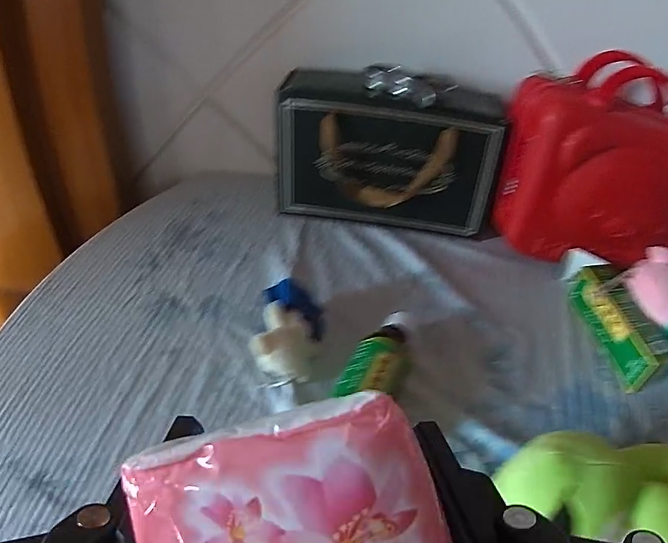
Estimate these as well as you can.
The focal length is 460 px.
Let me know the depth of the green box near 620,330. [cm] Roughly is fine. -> 44 centimeters
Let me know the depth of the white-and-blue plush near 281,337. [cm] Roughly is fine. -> 40 centimeters
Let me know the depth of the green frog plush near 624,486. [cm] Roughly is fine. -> 21 centimeters
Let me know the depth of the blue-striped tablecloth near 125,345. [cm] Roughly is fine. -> 43 centimeters
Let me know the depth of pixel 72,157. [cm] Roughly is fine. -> 59 centimeters
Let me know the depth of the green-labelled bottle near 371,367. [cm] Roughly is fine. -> 38 centimeters
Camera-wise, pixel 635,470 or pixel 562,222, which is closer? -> Pixel 635,470
